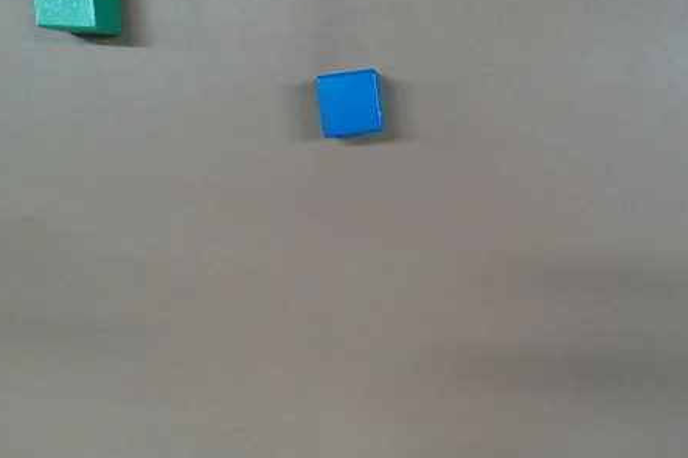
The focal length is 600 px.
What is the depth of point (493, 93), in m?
0.534
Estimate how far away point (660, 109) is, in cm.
53.5
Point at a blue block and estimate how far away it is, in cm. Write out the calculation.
Position in the image: (347, 93)
Opposite edges: (346, 71), (354, 136)
Apparent size = √((354 - 346)² + (136 - 71)²) = 65 px
Physical size ≈ 5.1 cm
Depth = focal length × physical size / apparent size = 600 × 5.1 / 65 = 47.1 cm
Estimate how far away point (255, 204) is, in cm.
57.1
